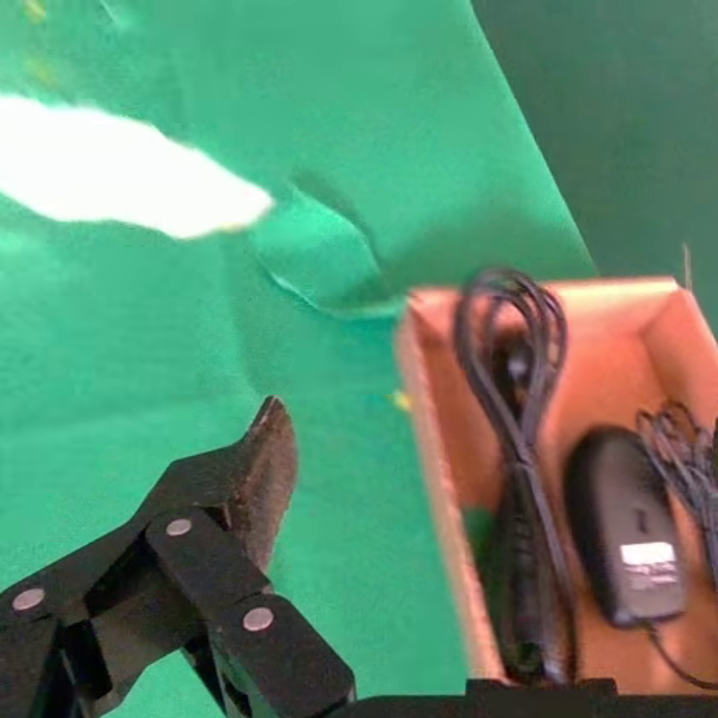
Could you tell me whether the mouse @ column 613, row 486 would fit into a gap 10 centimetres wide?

yep

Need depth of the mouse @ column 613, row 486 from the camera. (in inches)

It's 14.5 inches away.

